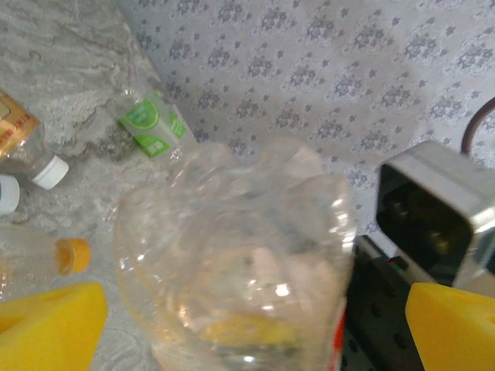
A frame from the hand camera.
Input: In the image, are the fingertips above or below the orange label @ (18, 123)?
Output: below
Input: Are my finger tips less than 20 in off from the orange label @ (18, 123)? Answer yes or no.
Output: yes
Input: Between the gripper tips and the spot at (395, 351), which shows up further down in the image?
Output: the spot at (395, 351)
